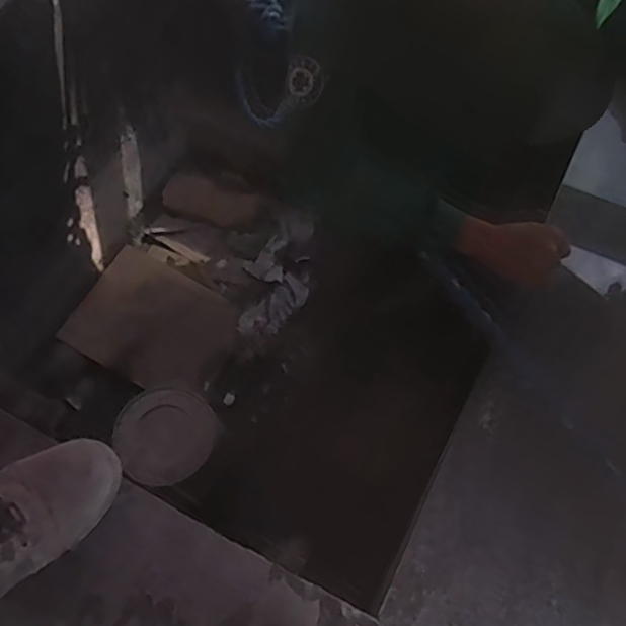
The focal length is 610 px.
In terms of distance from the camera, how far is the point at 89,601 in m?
0.651

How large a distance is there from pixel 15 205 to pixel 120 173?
1.461 feet

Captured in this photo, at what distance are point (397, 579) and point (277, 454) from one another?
54.80 inches

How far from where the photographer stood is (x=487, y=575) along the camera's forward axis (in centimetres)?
66.3

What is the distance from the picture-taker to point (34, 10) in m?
1.337

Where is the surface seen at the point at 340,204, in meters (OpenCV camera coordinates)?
(0.093, -0.364, 2.027)

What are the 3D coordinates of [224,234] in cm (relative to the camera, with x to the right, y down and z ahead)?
(-32.2, -28.6, 220.7)

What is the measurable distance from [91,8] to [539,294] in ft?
4.382

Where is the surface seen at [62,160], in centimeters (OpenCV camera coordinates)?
(-68.4, -41.6, 165.4)

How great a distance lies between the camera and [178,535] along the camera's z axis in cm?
67.8

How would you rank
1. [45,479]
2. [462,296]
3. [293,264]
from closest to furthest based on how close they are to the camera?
[45,479], [462,296], [293,264]

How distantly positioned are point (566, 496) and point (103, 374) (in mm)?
1646

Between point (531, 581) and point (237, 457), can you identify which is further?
point (237, 457)

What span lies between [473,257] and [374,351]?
4.096 feet

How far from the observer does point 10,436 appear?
2.383 ft

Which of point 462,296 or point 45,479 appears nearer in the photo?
point 45,479

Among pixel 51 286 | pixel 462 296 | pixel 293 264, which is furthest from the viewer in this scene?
pixel 293 264

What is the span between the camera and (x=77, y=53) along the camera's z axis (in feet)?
4.965

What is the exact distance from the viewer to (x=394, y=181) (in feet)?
6.474

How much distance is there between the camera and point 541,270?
0.740 m

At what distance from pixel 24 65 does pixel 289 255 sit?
3.173 ft

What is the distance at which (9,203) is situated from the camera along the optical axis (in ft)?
5.005

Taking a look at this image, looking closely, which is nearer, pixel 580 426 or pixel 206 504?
pixel 580 426
